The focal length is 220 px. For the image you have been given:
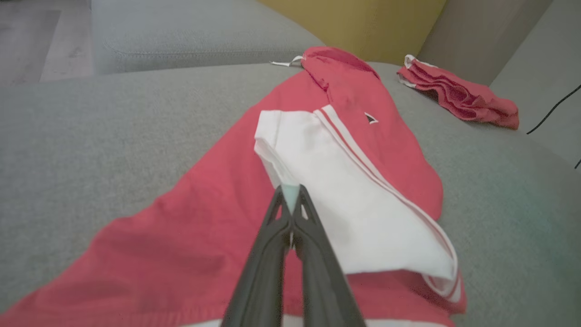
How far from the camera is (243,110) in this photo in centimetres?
22.5

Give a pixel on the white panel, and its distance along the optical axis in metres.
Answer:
(344, 190), 0.135 metres

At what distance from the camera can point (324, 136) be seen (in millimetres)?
165

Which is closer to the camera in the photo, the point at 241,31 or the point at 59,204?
the point at 59,204

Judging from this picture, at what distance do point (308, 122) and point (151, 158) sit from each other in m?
0.119

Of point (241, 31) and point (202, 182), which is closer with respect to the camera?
point (202, 182)

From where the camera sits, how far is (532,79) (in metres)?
0.739

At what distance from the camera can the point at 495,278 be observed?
0.152m

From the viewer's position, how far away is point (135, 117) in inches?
7.37

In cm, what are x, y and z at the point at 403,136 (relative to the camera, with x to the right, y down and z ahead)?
(10.5, -3.5, 20.6)

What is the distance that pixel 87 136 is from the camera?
162 millimetres

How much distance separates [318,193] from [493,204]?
193 millimetres

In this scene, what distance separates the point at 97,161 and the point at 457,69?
0.924 metres

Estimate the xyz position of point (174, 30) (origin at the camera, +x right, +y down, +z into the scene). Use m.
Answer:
(-0.233, -0.289, 0.434)

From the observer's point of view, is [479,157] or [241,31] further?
[241,31]

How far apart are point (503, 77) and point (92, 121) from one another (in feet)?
3.910

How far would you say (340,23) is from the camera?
2.073 feet

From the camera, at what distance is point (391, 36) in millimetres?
615
